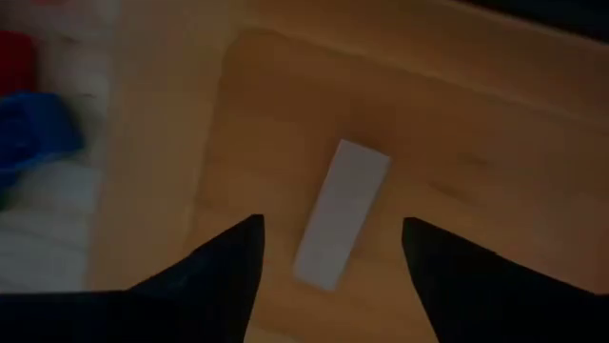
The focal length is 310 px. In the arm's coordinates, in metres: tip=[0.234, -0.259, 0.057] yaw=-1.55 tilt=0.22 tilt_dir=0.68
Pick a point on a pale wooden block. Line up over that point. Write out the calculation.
Pale wooden block: at (360, 165)
Where the gripper would land: (341, 195)
Gap right in the picture: about 0.008 m
Gap up in the picture: about 0.015 m
Picture right, in the arm's axes = (cos(yaw), sin(yaw)) = (cos(-1.55), sin(-1.55)) = (0.021, -1.000)
Picture up, in the arm's axes = (-sin(yaw), cos(yaw)) = (1.000, 0.021)
Move = gap right * picture right + gap up * picture up = 0.008 * (0.021, -1.000) + 0.015 * (1.000, 0.021) = (0.015, -0.008) m
Target = tip + move = (0.234, -0.259) + (0.015, -0.008) = (0.249, -0.267) m
Distance to move = sqrt(0.015^2 + (-0.008)^2) = 0.017 m
Lined up before the move (within 0.02 m)? 0.017 < 0.02, so yes
